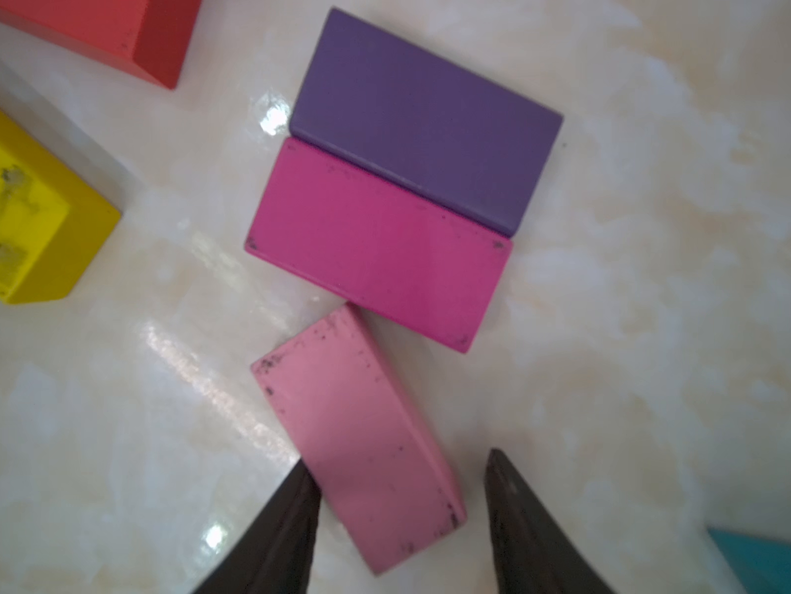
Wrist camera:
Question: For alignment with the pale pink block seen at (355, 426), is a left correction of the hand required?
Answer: Yes.

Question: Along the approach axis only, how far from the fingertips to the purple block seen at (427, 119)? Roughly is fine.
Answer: It's 24 millimeters.

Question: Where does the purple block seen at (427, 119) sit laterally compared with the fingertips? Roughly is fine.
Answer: It's 5 millimeters to the right.

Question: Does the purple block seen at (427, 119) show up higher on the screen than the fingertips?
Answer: Yes.

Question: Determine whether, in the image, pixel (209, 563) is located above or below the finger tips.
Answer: In the image, pixel (209, 563) is below the finger tips.

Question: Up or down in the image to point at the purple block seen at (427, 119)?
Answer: Head up to aim at the purple block seen at (427, 119).

